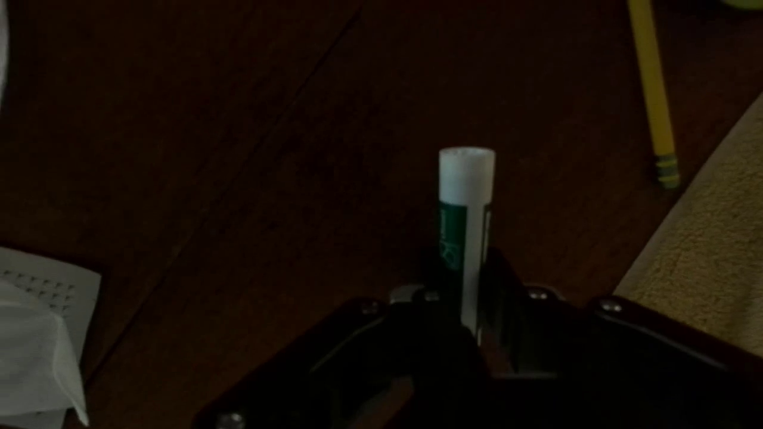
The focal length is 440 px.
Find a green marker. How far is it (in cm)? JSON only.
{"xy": [467, 162], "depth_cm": 14.1}
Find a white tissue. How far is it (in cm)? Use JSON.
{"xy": [40, 379], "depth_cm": 14.8}
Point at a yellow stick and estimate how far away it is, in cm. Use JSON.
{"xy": [642, 19], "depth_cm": 16.8}
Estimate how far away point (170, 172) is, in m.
0.15
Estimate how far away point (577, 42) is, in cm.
16.6
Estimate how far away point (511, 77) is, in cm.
16.4
